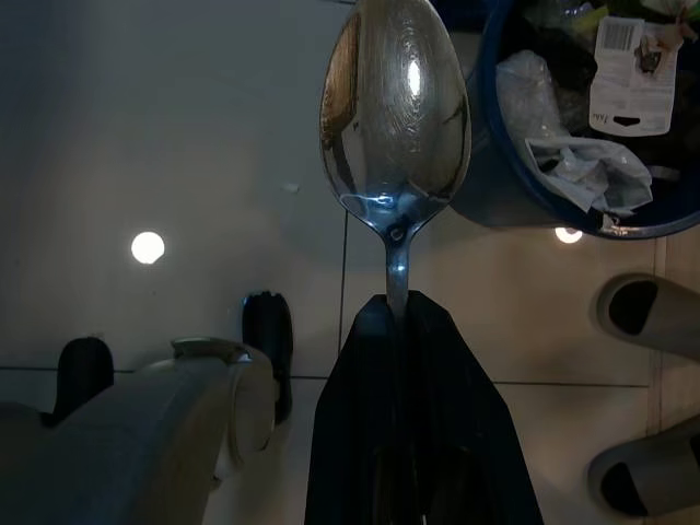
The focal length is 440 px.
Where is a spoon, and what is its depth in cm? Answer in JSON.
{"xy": [396, 120], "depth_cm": 11.5}
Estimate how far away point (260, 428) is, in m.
0.357
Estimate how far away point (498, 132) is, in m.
0.367
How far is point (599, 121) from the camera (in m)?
0.389
